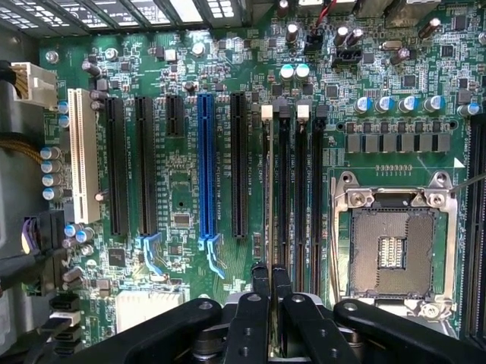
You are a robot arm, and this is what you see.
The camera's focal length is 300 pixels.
quick one: x, y, z of the empty processor socket from the camera in centimeters? axes x right, y down, z forward. (9.4, 3.6, 18.6)
Assuming the axes x right, y down, z forward, what is the location of the ram in centimeters relative to the camera? (1.7, 0.9, 18.7)
